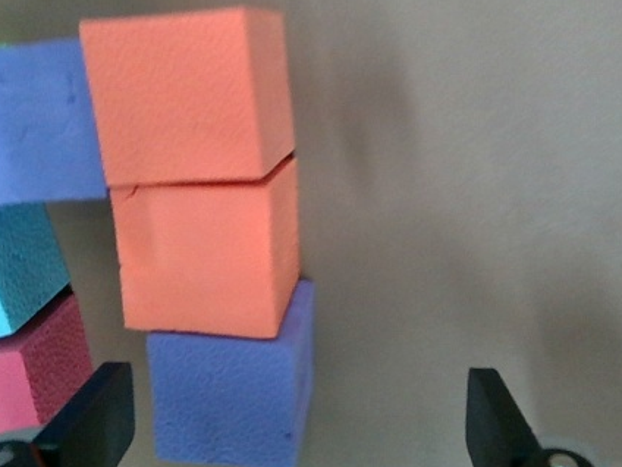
If this image were rotated 180 degrees, which side of the gripper would the orange block at (191, 93) be on, right or left? Right
Sweeping a sheet leftward across the whole view, which ends up covered first: the purple block at (12, 105) or the orange block at (191, 93)? The orange block
